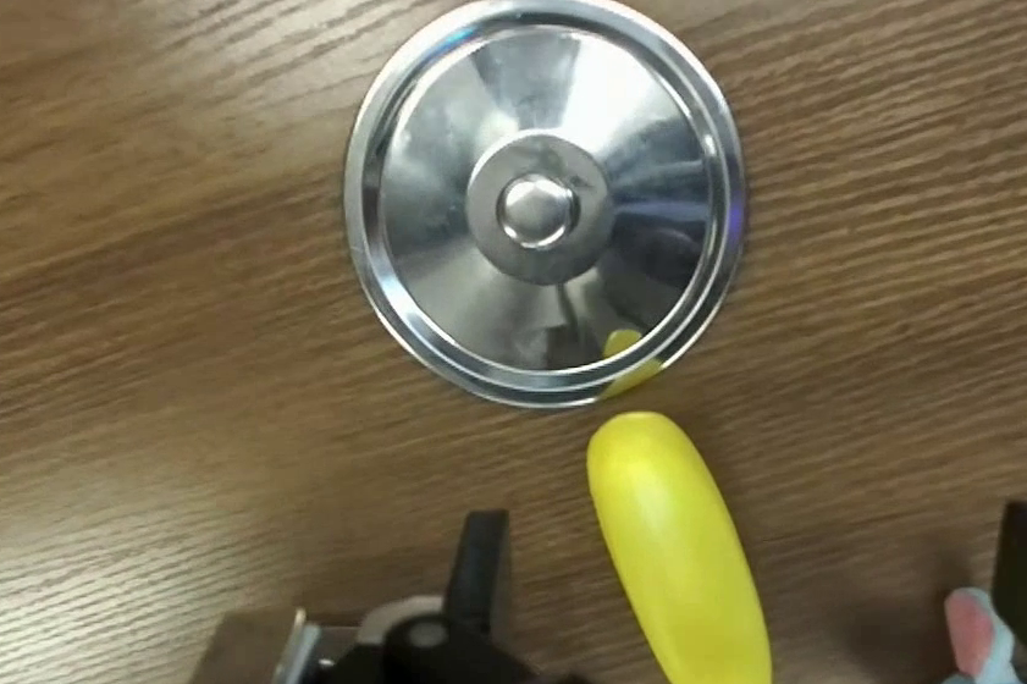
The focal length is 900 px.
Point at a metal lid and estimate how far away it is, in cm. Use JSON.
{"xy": [544, 156], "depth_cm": 21.2}
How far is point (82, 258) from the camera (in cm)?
23.4
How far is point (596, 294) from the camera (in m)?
0.219
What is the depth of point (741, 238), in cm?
21.1
